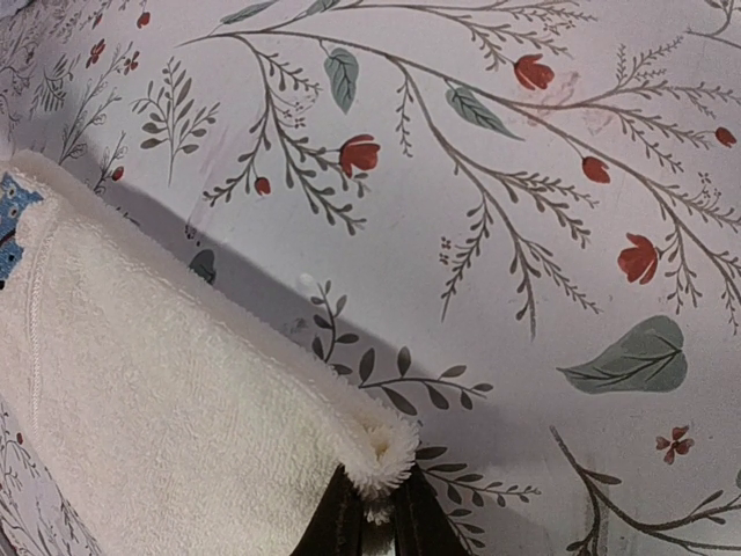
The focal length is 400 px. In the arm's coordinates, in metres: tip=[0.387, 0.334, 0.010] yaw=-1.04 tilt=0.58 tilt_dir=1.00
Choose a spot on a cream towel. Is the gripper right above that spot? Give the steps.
Cream towel: pixel (193, 434)
Where the gripper would land: (377, 477)
Error right in the picture ≈ -0.051 m
Error up in the picture ≈ 0.009 m
Picture right, in the arm's axes = (cos(yaw), sin(yaw)) = (cos(-1.04), sin(-1.04)) = (0.506, -0.862)
Picture up, in the arm's axes = (-sin(yaw), cos(yaw)) = (0.862, 0.506)
Move = error right · picture right + error up · picture up = -0.051 · (0.506, -0.862) + 0.009 · (0.862, 0.506) = (-0.018, 0.049) m
Goal = tip + move = (0.387, 0.334) + (-0.018, 0.049) = (0.369, 0.383) m
Length of the move = √((-0.018)² + 0.049²) = 0.052 m
Lined up (within 0.02 m)? 0.052 ≥ 0.02, so no
